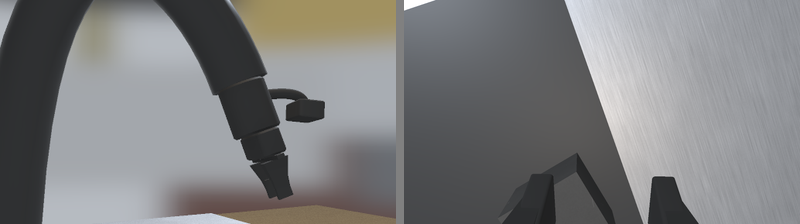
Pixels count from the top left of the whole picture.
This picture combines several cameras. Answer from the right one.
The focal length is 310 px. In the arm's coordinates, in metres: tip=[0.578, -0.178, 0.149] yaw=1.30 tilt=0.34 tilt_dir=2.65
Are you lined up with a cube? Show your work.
Cube: pixel (571, 195)
Spot straight below the gripper: (591, 145)
Offset right in the image ~ -0.011 m
Offset up in the image ~ -0.017 m
Image right, in the arm's axes = (cos(yaw), sin(yaw)) = (cos(1.30), sin(1.30)) = (0.267, 0.964)
Image up, in the arm's axes = (-sin(yaw), cos(yaw)) = (-0.964, 0.267)
Move = offset right * image right + offset up * image up = -0.011 * (0.267, 0.964) + (-0.017) * (-0.964, 0.267) = (0.013, -0.015) m
Target = tip + move = (0.578, -0.178) + (0.013, -0.015) = (0.591, -0.193) m
Length of the move = sqrt(0.013**2 + (-0.015)**2) = 0.01985 m
Lined up (within 0.02 m)? 0.01985 < 0.02, so yes
